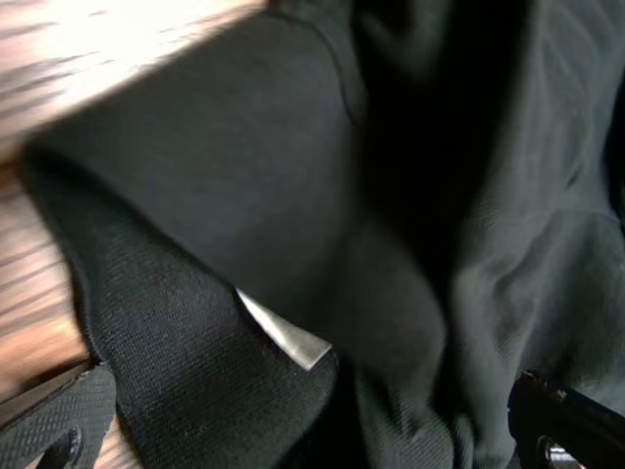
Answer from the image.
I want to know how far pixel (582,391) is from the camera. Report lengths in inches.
about 6.8 in
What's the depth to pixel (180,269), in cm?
about 10.3 cm
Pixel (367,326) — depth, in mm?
about 124 mm
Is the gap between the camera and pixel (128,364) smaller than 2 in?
no
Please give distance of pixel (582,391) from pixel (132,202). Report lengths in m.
about 0.185 m
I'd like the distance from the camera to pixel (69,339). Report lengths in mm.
about 92 mm
